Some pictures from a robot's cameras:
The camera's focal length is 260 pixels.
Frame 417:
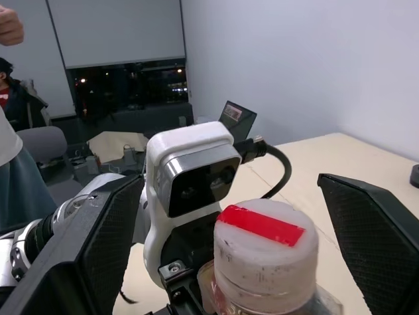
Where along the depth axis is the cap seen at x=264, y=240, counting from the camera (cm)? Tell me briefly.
Roughly 8.7 centimeters from the viewpoint.
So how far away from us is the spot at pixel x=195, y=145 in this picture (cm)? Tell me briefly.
About 13.5 centimeters.
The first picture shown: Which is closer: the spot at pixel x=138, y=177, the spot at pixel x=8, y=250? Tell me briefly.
Closer: the spot at pixel x=138, y=177
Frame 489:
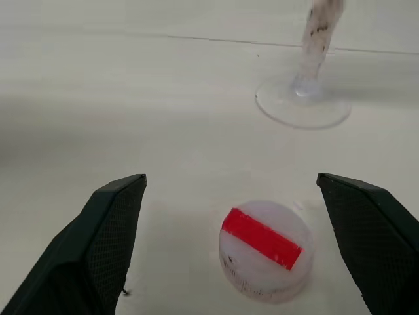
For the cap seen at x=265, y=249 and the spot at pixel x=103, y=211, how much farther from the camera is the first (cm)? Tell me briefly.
It's 4.1 centimeters farther away.
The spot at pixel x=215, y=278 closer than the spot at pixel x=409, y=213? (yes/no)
no
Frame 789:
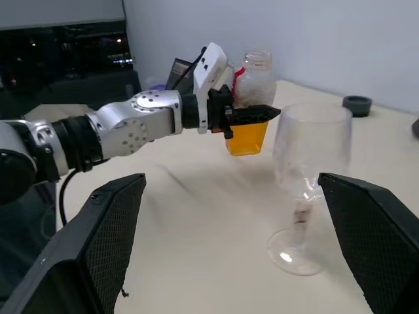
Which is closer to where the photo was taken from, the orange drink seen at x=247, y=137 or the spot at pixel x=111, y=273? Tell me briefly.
The spot at pixel x=111, y=273 is closer.
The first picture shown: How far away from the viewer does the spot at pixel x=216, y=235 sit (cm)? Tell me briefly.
About 9.5 centimeters.
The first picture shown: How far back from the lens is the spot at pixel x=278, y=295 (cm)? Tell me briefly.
Depth: 8.3 centimeters.
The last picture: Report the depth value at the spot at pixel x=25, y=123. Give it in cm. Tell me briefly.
Roughly 28.5 centimeters.
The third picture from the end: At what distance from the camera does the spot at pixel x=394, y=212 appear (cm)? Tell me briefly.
It's roughly 6.9 centimeters from the lens.
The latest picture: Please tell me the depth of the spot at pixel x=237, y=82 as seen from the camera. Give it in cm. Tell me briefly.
34.5 centimeters from the camera.
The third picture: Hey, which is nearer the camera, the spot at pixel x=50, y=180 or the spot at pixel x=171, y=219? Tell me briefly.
Closer: the spot at pixel x=50, y=180
